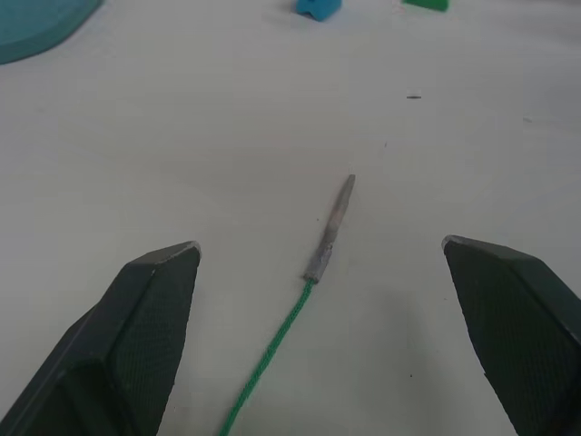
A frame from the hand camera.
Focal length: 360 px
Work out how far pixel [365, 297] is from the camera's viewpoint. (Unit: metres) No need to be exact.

0.12 metres

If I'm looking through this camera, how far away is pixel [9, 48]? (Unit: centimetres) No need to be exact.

21 centimetres

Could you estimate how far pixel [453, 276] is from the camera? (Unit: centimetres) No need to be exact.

10 centimetres

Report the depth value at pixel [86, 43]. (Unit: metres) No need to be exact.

0.22 metres

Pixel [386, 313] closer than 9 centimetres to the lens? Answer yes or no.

no

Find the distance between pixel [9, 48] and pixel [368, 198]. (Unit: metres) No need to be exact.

0.22 metres

